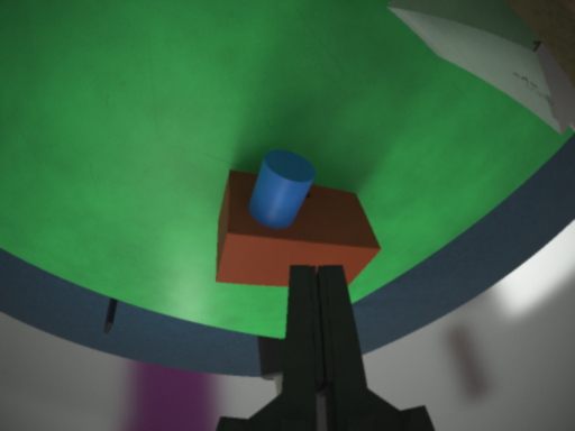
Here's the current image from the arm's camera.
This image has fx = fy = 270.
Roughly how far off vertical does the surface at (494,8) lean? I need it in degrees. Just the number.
0
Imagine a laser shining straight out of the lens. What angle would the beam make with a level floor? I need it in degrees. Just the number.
43
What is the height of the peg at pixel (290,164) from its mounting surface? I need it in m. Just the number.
0.025
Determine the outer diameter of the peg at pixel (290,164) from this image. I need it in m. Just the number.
0.021
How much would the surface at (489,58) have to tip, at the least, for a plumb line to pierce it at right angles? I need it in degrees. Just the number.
90
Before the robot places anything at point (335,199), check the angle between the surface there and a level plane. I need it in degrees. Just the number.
90
